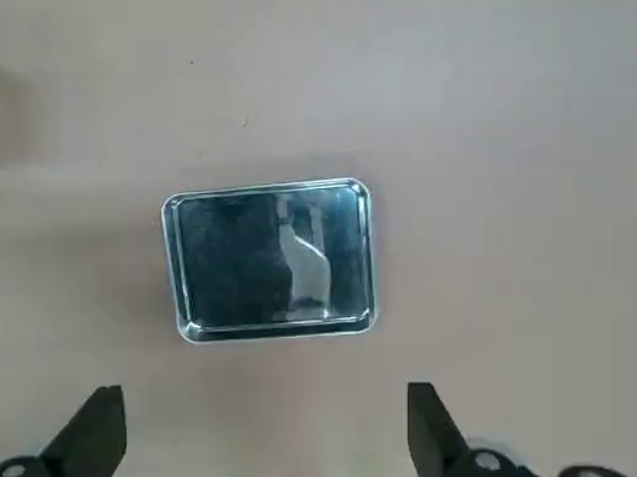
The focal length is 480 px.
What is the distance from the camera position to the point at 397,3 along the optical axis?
569 millimetres

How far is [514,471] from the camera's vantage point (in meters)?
0.097

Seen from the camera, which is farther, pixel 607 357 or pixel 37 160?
pixel 607 357

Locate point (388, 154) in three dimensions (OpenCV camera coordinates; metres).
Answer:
(0.088, -0.107, 0.607)

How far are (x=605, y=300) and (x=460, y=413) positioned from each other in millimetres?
243

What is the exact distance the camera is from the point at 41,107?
594 mm

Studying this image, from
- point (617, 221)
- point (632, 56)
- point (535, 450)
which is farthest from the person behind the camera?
point (535, 450)

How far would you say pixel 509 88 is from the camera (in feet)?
1.936

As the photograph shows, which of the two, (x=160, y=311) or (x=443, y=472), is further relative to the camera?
(x=160, y=311)

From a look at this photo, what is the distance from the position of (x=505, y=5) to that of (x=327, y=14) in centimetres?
21.2

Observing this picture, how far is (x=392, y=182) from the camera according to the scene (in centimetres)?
61.5

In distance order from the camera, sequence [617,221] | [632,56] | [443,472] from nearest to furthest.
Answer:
[443,472]
[632,56]
[617,221]

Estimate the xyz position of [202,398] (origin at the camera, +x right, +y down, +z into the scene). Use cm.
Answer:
(-16.4, 22.5, 67.7)

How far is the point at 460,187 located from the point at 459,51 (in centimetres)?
16.7

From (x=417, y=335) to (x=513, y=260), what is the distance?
0.159 metres

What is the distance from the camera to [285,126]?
0.600m

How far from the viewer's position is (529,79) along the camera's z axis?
23.15 inches

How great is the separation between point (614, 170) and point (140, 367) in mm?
676

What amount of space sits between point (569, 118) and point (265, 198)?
1.278 feet

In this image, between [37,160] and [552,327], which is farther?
[552,327]

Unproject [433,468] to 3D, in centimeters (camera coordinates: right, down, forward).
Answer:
(2.7, 5.5, 11.8)

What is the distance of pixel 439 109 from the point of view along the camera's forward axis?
23.45 inches

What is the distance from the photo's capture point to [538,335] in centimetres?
65.5
